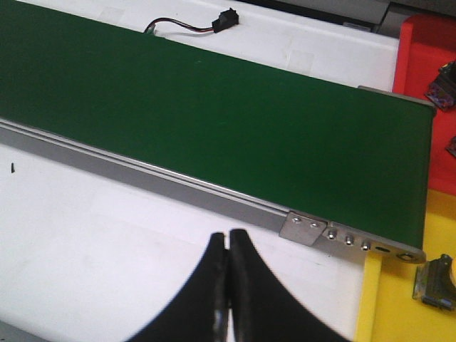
<question>Euclidean distance, fingertips → the yellow tray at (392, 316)? Round it. Use a full sentence.</question>
<answer>Measured from the fingertips, the yellow tray is 28cm away.</answer>
